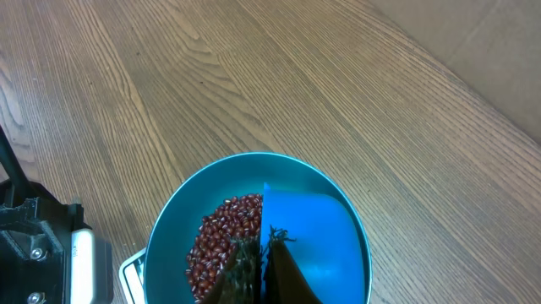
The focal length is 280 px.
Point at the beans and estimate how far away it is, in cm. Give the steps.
Location: (221, 241)
Endpoints: (187, 277), (255, 194)
Span in pixels = √((255 − 187)² + (277 − 194)²) = 107 px
True span ≈ 9.6 cm
Depth = focal length × true span / span in pixels = 280 × 9.6 / 107 = 25.1 cm
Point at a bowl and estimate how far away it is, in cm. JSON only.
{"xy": [173, 228], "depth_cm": 23.4}
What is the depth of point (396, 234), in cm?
29.3
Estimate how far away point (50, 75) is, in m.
0.43
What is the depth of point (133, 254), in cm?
30.8
